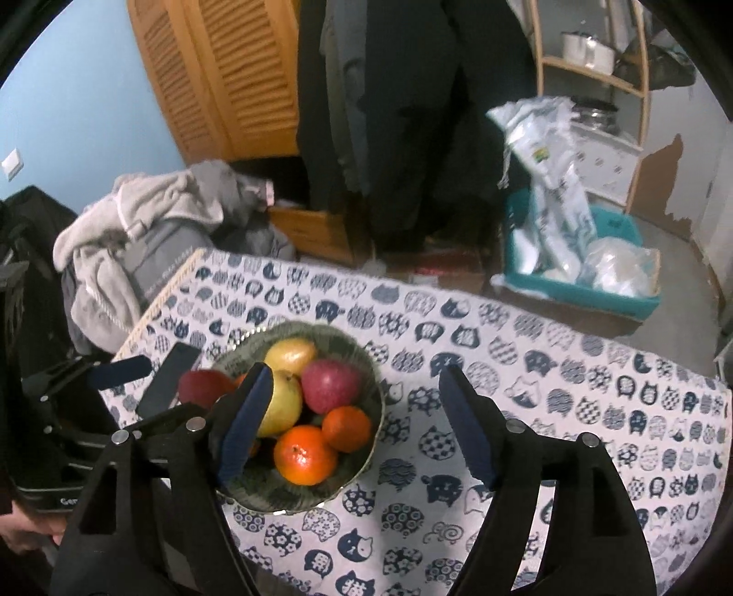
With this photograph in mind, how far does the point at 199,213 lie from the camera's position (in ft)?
1.85

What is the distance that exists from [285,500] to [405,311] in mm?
285

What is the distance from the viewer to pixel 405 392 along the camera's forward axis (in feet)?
1.01

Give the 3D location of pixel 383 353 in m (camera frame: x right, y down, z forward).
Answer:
(0.037, 0.073, 0.360)

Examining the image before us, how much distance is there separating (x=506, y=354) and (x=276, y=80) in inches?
29.58

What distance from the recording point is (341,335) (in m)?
0.34

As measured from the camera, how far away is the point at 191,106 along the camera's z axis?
69.3 cm

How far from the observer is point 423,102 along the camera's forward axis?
1.242 feet

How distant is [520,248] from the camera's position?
1.589ft

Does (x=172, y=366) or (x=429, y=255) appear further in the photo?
(x=429, y=255)

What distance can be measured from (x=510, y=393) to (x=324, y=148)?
571 mm

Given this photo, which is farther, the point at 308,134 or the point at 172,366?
the point at 308,134

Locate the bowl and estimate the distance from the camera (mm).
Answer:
(366, 453), 245 mm

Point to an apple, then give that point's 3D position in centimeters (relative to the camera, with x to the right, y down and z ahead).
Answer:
(330, 384), at (-2.4, 8.9, 27.8)

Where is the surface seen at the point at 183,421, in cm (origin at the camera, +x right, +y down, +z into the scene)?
(-9.5, 6.9, 12.5)

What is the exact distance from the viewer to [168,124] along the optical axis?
2.669ft

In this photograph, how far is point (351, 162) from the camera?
0.55 metres

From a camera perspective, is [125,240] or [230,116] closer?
[125,240]

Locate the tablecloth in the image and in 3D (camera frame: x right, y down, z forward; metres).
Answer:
(549, 390), at (0.237, 0.114, 0.269)

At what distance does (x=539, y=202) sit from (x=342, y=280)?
376 millimetres
